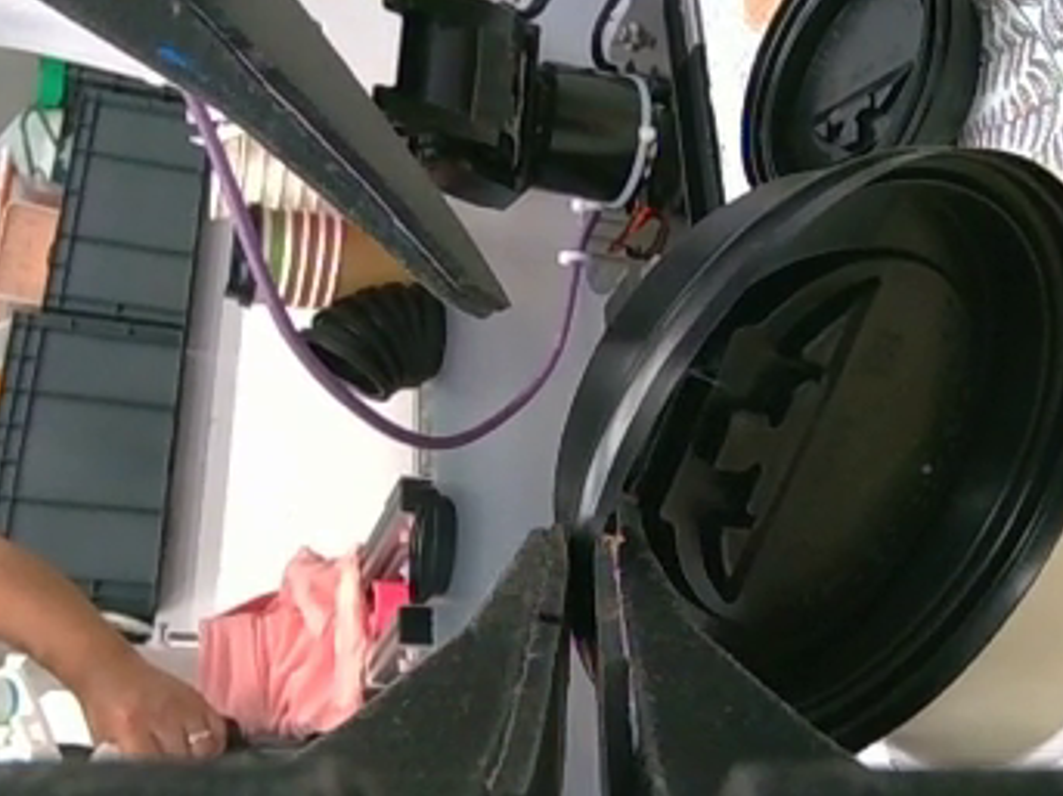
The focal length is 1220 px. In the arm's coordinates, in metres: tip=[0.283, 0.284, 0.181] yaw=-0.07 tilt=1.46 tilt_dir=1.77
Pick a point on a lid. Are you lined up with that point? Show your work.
Lid: pixel (838, 410)
Where the gripper would land if it went straight down: (788, 574)
Gap right in the picture ≈ 0.017 m
Gap up in the picture ≈ 0.016 m
Picture right, in the arm's axes = (cos(yaw), sin(yaw)) = (cos(-0.07), sin(-0.07)) = (0.998, -0.070)
Picture up, in the arm's axes = (-sin(yaw), cos(yaw)) = (0.070, 0.998)
Move = gap right · picture right + gap up · picture up = 0.017 · (0.998, -0.070) + 0.016 · (0.070, 0.998) = (0.018, 0.015) m
New position = tip + move = (0.283, 0.284) + (0.018, 0.015) = (0.301, 0.299) m
Distance to move = √(0.018² + 0.015²) = 0.023 m
Lined up (within 0.02 m)? 0.023 ≥ 0.02, so no
